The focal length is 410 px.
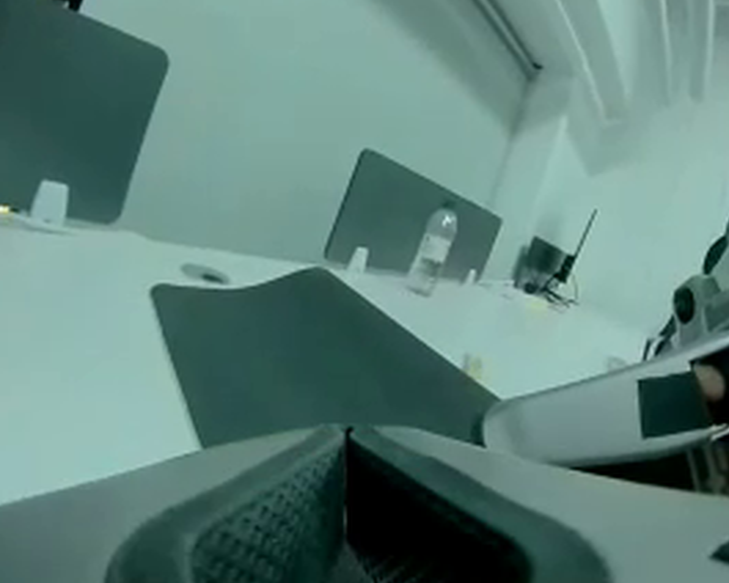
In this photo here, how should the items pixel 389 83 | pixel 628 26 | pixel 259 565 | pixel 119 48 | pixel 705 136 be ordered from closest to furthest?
pixel 259 565
pixel 119 48
pixel 389 83
pixel 628 26
pixel 705 136

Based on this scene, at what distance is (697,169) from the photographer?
2.050 meters

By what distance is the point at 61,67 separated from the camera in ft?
1.157

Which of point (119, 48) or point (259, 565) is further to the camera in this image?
point (119, 48)

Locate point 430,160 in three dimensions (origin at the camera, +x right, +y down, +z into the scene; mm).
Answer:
(236, -455, 1400)

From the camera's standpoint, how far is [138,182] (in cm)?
73.2

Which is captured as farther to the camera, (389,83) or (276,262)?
(389,83)

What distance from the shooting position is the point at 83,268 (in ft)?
1.226

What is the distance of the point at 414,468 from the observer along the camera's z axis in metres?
0.086

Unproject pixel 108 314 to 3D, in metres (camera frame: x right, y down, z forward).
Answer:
(-0.215, 0.025, 0.320)

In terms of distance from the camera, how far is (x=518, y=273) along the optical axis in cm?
179.2

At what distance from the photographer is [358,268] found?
890mm

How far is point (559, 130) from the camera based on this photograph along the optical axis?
5.569ft

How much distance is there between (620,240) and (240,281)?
2497 millimetres

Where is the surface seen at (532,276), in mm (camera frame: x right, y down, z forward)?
(779, -57, 1876)

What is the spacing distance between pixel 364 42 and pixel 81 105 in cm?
82.6

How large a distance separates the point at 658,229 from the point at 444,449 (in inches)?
108.20

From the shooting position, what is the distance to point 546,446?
142mm

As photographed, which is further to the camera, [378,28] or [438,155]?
[438,155]

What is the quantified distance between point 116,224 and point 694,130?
2.948 meters

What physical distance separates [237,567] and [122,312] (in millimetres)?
328

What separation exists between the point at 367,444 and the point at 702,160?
9.501 ft

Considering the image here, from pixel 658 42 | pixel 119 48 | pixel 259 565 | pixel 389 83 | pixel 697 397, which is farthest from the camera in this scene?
pixel 658 42
